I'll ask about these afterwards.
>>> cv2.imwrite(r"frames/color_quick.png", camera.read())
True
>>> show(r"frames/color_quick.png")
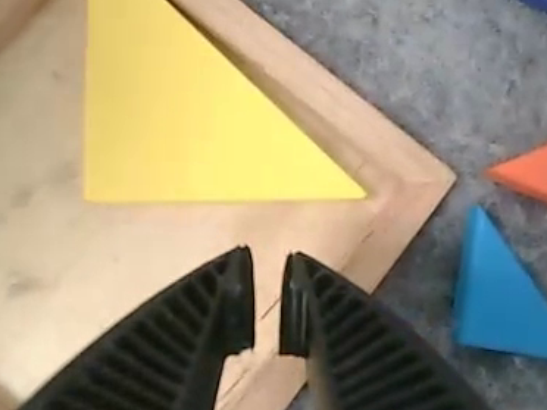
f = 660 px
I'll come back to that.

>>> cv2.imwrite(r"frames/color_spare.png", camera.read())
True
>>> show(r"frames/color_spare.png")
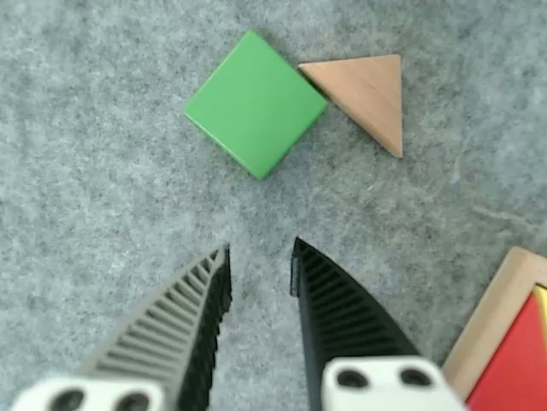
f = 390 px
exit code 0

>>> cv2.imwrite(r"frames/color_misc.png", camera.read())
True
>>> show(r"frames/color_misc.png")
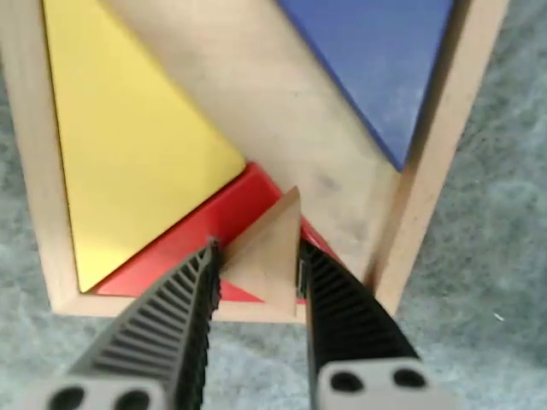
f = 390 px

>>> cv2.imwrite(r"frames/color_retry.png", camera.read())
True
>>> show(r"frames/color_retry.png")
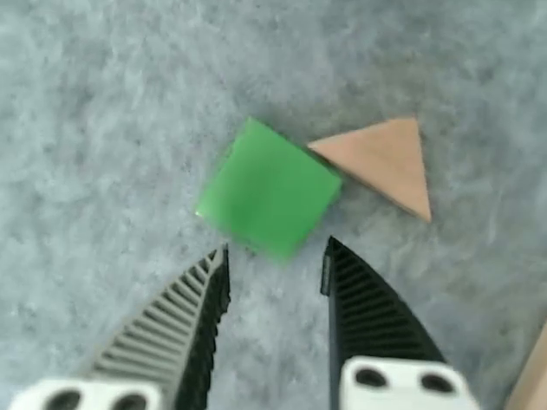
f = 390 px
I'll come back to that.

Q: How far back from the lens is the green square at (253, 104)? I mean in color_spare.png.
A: 0.126 m
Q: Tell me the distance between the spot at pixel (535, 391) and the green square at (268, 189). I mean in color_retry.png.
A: 0.126 m
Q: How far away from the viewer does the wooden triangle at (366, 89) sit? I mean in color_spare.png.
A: 0.130 m
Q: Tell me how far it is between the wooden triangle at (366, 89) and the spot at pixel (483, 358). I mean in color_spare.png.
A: 0.114 m
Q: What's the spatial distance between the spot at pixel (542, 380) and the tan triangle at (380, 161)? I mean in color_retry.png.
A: 0.105 m
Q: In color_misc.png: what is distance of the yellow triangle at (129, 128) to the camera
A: 0.106 m
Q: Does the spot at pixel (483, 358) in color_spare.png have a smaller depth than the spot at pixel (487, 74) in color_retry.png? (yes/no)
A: No
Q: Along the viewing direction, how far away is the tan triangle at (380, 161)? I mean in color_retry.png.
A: 0.123 m
